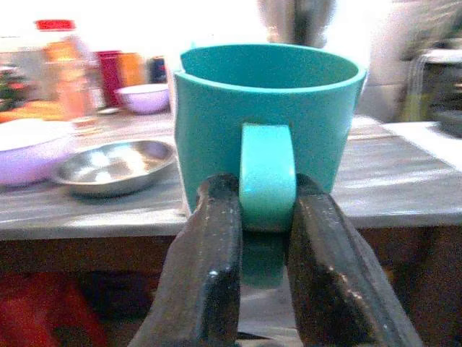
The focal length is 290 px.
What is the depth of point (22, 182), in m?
0.388
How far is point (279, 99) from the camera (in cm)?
8.5
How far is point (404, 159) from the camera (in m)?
0.413
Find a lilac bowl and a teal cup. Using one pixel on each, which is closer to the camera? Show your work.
Lilac bowl: pixel (143, 99), depth ≈ 74.0 cm
Teal cup: pixel (265, 110), depth ≈ 8.7 cm
Comparison: 8.7 < 74.0
Answer: teal cup
